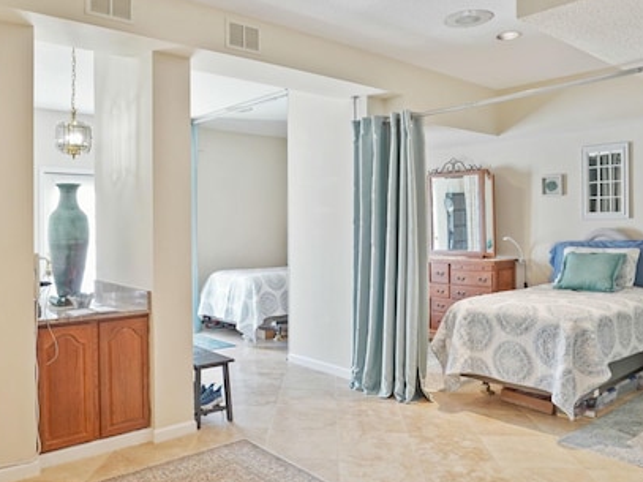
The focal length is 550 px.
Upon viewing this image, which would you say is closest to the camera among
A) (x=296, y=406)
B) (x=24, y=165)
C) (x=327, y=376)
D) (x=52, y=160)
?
(x=24, y=165)

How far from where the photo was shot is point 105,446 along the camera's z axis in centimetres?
313

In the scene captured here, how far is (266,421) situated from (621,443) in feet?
7.02

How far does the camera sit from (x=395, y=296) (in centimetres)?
429

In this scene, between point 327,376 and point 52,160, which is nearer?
point 327,376

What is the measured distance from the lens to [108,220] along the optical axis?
3.76m

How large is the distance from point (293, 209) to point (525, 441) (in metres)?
2.77

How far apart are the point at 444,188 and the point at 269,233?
276 cm

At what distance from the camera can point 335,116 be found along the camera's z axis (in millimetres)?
4890

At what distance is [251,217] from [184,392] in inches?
184

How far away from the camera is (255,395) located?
4270 mm

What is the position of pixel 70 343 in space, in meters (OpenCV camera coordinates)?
(-1.42, 0.58, 3.00)

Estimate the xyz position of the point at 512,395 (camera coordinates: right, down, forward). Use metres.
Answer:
(1.35, 1.11, 4.18)

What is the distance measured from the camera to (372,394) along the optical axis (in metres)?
4.37

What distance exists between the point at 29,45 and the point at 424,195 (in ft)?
9.33

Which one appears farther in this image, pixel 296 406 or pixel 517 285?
pixel 517 285

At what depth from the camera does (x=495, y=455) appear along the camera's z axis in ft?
10.8

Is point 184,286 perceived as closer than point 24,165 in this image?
No

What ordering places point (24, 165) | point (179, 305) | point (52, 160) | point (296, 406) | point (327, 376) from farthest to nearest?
point (52, 160) > point (327, 376) > point (296, 406) > point (179, 305) > point (24, 165)

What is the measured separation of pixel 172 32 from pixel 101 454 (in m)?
2.46

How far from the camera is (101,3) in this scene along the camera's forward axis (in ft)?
9.07

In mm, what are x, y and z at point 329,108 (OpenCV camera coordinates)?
(60, -1190, 4944)

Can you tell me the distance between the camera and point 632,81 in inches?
196
